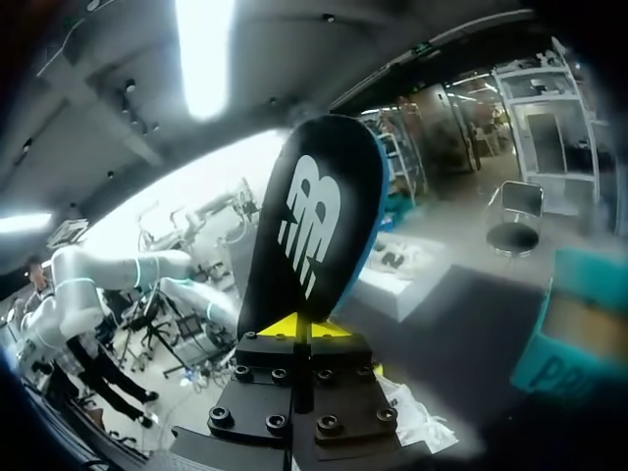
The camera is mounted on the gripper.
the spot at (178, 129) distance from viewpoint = 10.3 feet.
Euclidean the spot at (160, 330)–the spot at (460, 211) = 16.5 feet.
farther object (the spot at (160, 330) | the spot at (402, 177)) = The spot at (402, 177).
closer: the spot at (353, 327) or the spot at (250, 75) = The spot at (353, 327).
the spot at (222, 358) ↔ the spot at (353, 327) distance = 5.5 feet.
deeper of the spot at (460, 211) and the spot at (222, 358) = The spot at (460, 211).
